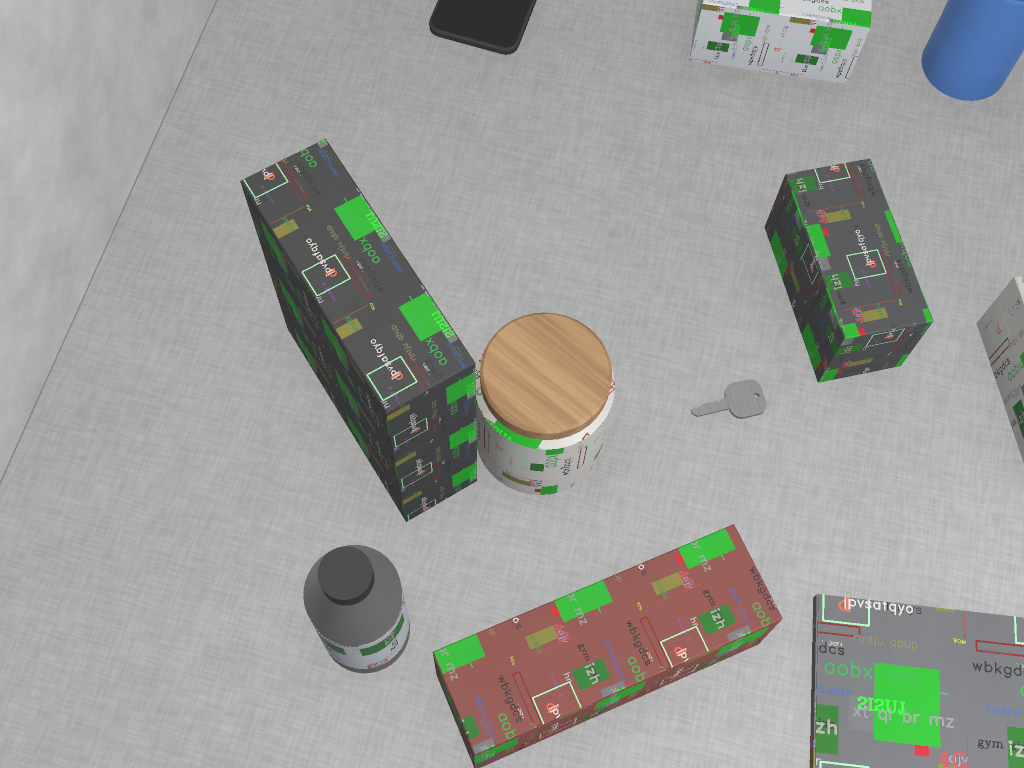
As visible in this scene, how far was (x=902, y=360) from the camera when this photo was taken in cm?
90.7

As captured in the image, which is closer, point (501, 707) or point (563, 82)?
point (501, 707)

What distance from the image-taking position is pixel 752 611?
30.32 inches

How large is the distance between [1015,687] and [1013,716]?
18 mm

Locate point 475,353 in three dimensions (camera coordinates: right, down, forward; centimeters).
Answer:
(-2.6, -2.2, 91.5)

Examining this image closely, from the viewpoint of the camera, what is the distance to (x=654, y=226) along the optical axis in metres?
0.959

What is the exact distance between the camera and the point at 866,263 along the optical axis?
865mm

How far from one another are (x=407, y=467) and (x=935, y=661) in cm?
35.8

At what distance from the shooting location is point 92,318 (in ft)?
3.018

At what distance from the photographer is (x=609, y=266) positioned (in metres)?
0.945

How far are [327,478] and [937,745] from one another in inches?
16.78

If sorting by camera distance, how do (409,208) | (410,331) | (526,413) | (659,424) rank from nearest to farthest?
(410,331), (526,413), (659,424), (409,208)

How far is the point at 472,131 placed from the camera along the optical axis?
988 millimetres

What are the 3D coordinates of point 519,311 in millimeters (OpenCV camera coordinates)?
(5, -52, 929)

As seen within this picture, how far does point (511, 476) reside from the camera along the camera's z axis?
0.848 metres

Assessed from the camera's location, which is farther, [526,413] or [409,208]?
[409,208]

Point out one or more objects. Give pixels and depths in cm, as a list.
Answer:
- box (604, 645): 76.0 cm
- bottle (358, 608): 72.1 cm

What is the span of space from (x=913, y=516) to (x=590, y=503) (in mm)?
218
